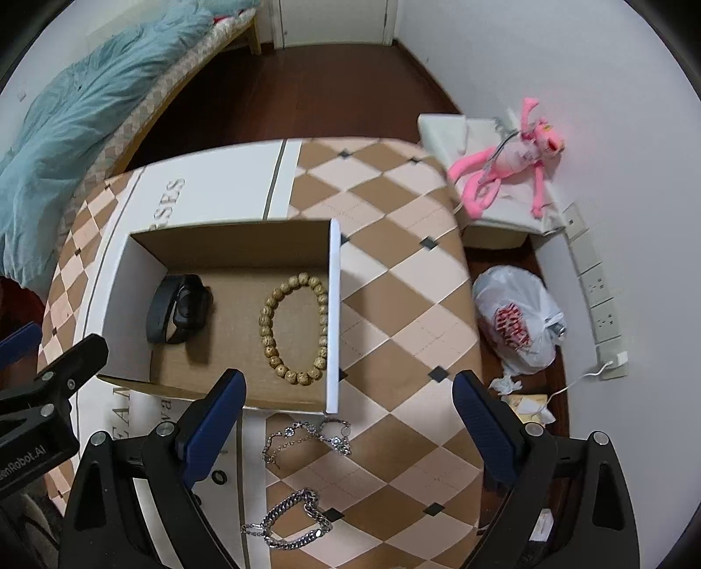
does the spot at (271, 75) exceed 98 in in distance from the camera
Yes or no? No.
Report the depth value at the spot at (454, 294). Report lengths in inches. Around 9.0 in.
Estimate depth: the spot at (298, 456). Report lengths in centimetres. Its depth is about 17.9 cm.
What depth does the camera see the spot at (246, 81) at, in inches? Close to 44.5 in.
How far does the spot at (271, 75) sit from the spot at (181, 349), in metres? They're about 1.695 m apart.
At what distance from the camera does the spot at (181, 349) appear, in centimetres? Its depth is about 20.3 cm.
